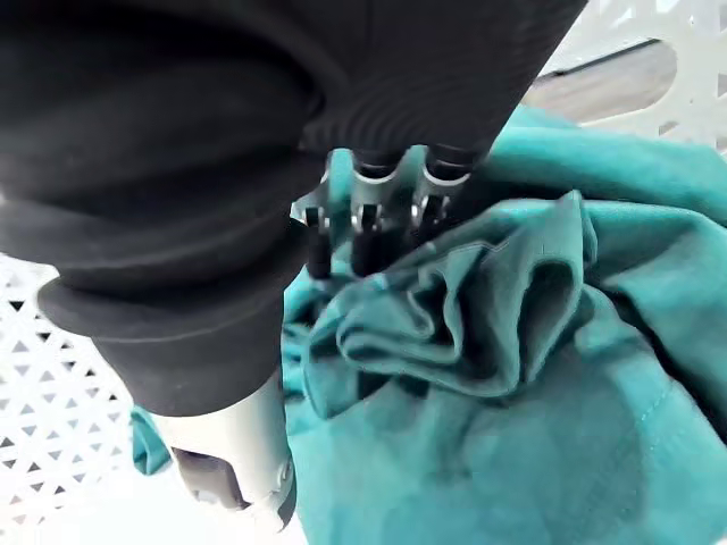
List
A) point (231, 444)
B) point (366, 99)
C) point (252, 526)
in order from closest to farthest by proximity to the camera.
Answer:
point (366, 99)
point (231, 444)
point (252, 526)

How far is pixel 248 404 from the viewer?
0.08 m

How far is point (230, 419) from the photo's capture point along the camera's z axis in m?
0.08

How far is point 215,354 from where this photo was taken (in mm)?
67

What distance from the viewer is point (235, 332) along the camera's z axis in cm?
6.5

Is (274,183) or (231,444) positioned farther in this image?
(231,444)

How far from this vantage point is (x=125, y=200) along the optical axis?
0.152 ft

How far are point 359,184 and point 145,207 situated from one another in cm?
7.5

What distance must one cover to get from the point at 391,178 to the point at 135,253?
79 mm

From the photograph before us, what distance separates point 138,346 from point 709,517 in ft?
0.43

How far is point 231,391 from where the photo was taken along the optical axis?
7.4 cm

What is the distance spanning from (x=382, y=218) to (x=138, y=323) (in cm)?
9.4

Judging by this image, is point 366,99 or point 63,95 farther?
point 366,99

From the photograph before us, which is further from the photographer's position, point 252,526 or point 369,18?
point 252,526

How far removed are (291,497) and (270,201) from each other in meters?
0.11

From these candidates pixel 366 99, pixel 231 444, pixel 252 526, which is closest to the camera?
pixel 366 99

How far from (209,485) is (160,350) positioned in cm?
5.0

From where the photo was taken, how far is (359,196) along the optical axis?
0.382 ft

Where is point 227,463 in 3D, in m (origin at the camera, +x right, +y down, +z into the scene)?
(-0.032, 0.045, 0.086)

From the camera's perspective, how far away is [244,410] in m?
0.08

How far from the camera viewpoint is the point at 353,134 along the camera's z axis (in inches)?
2.63

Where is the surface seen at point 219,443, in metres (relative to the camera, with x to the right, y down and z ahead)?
(-0.032, 0.037, 0.081)

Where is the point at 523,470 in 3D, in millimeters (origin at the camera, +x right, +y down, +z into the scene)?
(48, 53, 98)
